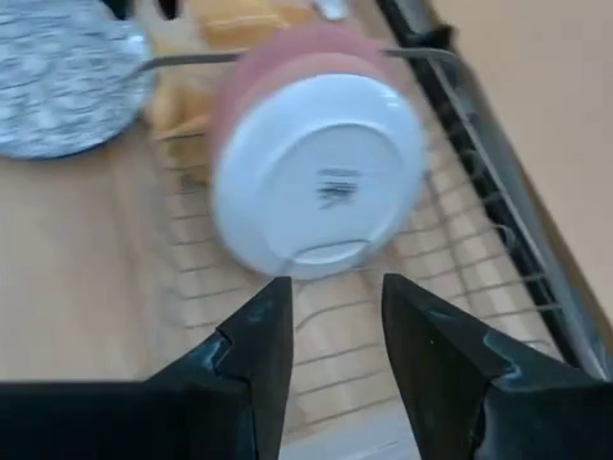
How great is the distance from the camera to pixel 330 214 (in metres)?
0.371

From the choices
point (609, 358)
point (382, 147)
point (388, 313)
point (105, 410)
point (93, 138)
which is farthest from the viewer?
point (609, 358)

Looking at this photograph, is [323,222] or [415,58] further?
[415,58]

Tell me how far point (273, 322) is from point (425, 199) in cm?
45.9

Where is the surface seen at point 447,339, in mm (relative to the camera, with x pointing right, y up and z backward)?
(24, -19, -72)

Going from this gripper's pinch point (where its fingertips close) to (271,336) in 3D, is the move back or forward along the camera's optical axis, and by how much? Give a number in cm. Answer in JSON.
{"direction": "back", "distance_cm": 3.2}

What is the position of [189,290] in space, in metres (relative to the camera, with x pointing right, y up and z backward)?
(-0.115, -0.060, -0.403)

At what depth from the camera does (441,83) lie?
56.7 cm

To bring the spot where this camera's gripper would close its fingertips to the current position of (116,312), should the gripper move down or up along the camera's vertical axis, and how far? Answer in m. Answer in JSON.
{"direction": "down", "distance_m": 0.058}

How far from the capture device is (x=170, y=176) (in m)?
0.434

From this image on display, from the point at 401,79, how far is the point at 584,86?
323 mm

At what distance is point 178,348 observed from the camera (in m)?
0.384

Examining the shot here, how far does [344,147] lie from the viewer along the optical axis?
338 mm

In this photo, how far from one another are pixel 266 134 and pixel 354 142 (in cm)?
7.3

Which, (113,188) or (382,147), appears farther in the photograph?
(113,188)

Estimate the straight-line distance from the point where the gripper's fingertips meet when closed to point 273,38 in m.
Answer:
0.284

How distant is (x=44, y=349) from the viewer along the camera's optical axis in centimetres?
35.3

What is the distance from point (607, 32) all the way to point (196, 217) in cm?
77.3

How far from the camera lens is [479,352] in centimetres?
6.8

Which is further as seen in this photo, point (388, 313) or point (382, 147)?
point (382, 147)

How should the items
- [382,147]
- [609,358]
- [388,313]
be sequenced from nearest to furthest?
1. [388,313]
2. [382,147]
3. [609,358]

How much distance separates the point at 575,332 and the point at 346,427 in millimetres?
300

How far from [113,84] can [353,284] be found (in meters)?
0.330

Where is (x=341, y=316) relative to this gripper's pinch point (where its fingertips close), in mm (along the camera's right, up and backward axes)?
(29, -72, -326)

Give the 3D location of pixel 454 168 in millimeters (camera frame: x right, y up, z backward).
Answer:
(190, 80, -538)

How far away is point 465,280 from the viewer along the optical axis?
0.489 m

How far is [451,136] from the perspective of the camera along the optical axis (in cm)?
55.0
